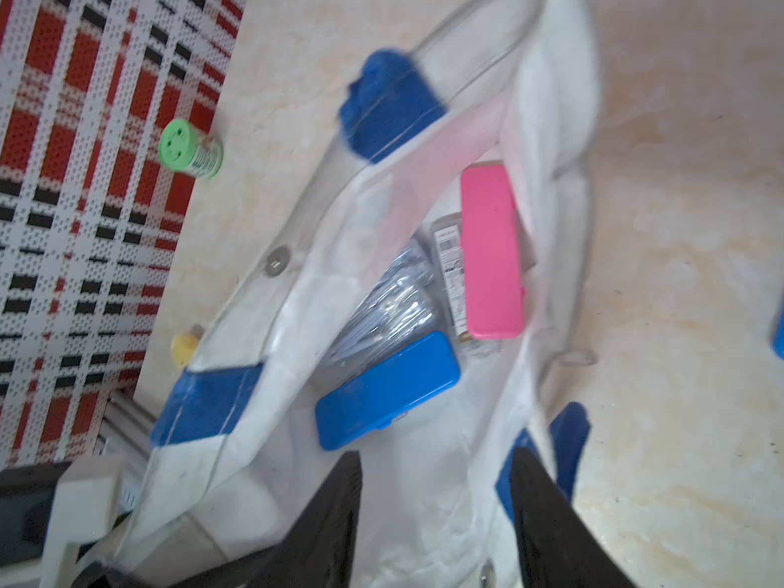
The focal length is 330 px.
Input: How much left-right adjustment before the fingers are lined up with the pink case at (x=490, y=243) in cm? Digits only. Positive means right.
Output: 5.7
Input: Give the along-axis distance from the fingertip plane to the blue case at (x=417, y=373). (Unit: cm) Digits only.
Output: 17.8
Input: is it lined up with the blue case at (x=417, y=373) within 5 centimeters or not
(Y/N)
Output: N
